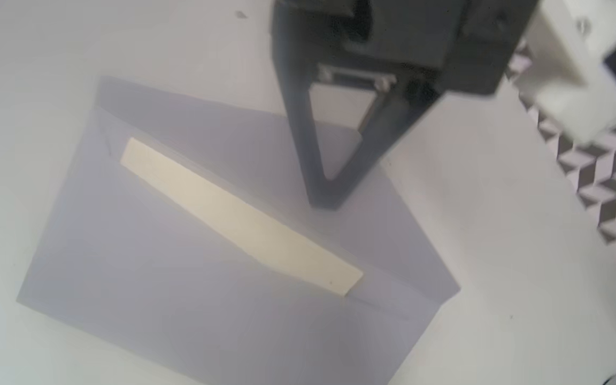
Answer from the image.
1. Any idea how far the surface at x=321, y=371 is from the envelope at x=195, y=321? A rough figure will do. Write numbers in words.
ninety-one millimetres
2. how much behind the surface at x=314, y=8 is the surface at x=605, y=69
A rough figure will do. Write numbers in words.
thirty-nine millimetres
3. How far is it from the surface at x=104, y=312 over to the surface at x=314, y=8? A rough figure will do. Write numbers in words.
one hundred seventy-seven millimetres
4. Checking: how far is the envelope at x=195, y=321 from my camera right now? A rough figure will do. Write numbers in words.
two hundred six millimetres
